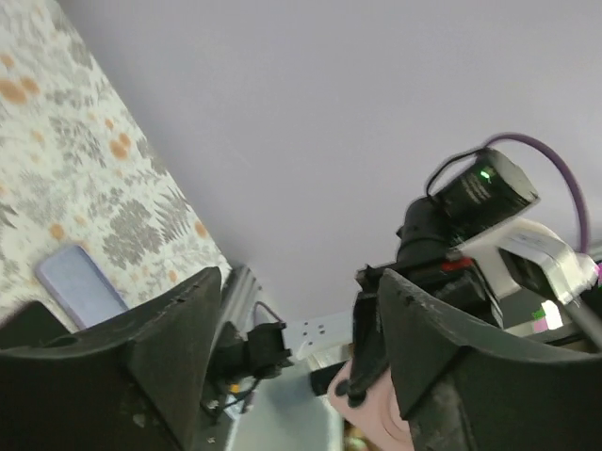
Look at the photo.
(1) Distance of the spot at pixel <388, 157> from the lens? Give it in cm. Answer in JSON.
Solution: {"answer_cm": 81.3}
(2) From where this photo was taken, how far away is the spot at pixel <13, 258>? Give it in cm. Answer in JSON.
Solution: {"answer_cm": 41.9}
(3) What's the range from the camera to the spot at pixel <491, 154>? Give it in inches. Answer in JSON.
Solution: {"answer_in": 12.3}
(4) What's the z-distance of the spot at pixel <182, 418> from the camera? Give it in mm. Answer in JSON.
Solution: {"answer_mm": 101}
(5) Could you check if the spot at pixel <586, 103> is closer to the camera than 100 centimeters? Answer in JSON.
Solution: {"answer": true}
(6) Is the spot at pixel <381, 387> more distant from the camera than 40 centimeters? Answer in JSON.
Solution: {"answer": false}
